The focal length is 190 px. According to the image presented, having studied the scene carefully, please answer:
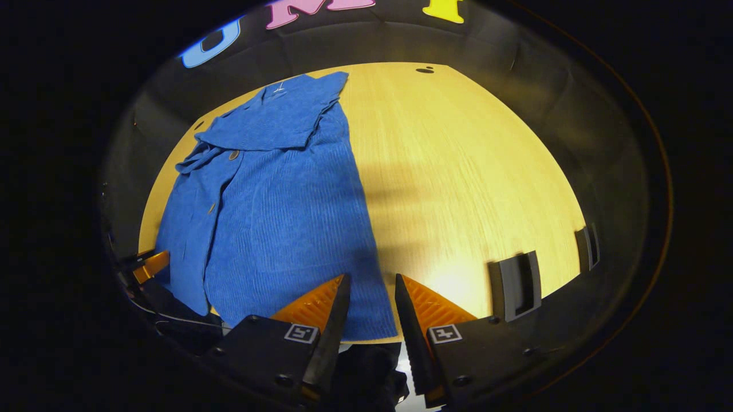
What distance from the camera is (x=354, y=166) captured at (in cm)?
19.5

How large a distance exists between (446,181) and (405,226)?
7.6cm

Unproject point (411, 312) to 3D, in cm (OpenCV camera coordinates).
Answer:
(2.5, 6.9, 9.3)

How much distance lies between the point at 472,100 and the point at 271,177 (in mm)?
403

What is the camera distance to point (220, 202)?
0.183 meters

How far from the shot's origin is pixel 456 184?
18.2 cm

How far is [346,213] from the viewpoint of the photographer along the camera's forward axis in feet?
0.563

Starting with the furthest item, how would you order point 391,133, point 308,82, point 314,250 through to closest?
point 308,82
point 391,133
point 314,250

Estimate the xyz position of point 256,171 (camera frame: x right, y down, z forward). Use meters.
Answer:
(-0.147, -0.059, 0.201)

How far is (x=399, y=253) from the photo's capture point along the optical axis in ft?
0.512

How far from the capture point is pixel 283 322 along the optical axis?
0.070m

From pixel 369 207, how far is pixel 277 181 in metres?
0.114

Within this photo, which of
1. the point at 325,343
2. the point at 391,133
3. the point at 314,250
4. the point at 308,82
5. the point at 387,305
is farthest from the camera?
the point at 308,82

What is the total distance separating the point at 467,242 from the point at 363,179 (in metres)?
0.128

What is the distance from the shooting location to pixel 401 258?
0.505ft

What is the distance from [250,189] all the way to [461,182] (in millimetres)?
250

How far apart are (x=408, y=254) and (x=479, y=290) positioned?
81mm

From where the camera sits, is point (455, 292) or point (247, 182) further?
point (247, 182)

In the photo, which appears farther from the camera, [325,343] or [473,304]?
[473,304]

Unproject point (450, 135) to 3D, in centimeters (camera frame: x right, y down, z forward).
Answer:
(11.3, -12.1, 21.8)

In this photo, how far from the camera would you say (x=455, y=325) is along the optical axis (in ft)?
0.220

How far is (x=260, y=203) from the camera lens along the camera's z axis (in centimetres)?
17.8

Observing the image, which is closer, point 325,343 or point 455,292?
point 325,343
